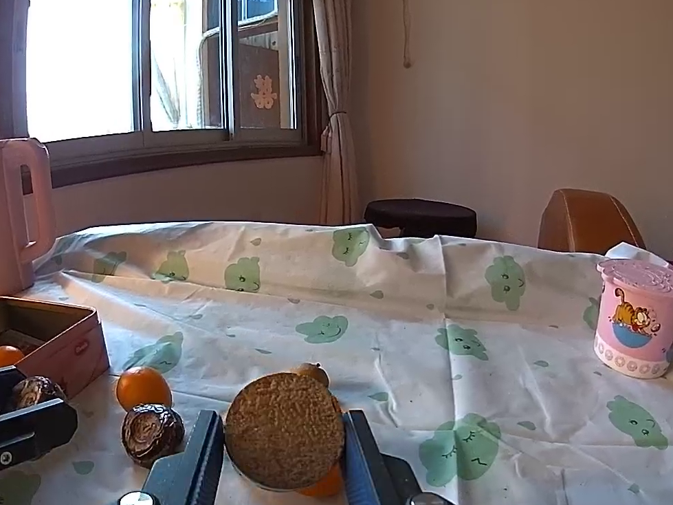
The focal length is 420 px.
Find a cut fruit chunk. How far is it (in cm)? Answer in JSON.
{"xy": [283, 441], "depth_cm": 10.7}
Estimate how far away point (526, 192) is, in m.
2.018
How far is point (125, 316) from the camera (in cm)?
40.2
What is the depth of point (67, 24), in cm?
111.3
